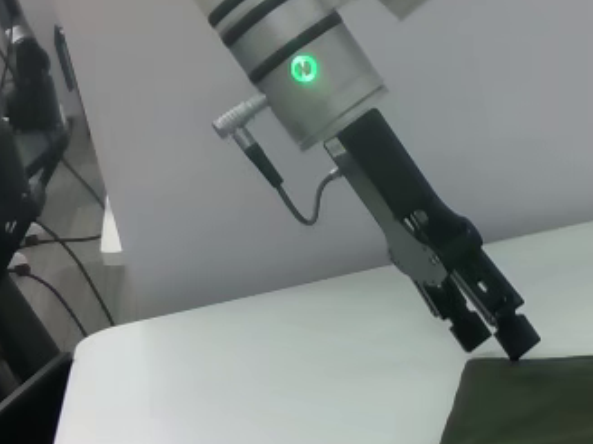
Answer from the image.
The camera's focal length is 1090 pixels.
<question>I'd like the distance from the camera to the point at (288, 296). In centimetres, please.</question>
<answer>about 81.8 cm</answer>
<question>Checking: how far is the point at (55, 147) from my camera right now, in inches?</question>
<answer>about 76.5 in</answer>
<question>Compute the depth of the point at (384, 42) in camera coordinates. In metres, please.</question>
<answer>about 0.828 m</answer>
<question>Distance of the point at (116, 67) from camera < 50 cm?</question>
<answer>no</answer>
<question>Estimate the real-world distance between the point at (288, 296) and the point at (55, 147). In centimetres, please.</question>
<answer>about 120.9 cm</answer>
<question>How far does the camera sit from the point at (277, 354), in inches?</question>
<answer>about 28.1 in</answer>
